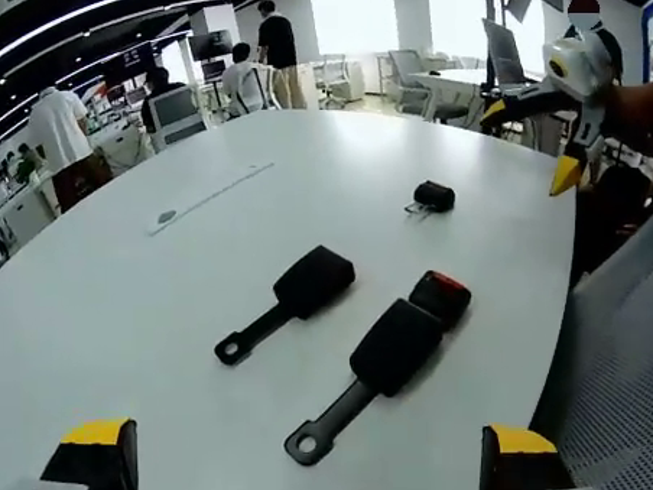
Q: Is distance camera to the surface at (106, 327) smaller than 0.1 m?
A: no
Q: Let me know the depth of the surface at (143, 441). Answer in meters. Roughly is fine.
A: 0.18 m
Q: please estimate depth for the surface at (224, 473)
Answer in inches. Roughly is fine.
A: 7 in
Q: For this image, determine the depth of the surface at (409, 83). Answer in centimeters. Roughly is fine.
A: 266 cm
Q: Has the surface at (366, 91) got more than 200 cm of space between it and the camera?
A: yes
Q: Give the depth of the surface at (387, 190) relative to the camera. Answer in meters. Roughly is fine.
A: 0.46 m
